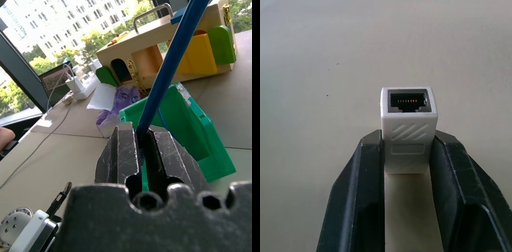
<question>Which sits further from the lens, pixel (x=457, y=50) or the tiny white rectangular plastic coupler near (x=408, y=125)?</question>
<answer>pixel (x=457, y=50)</answer>
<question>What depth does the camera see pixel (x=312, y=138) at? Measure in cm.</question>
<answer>12.4 cm</answer>
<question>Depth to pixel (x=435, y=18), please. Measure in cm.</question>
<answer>24.1 cm</answer>
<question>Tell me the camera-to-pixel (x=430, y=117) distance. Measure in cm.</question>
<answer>8.2 cm</answer>
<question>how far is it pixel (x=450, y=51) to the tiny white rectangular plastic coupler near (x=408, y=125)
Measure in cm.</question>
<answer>13.4 cm</answer>
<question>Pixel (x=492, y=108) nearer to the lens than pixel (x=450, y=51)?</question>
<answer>yes</answer>
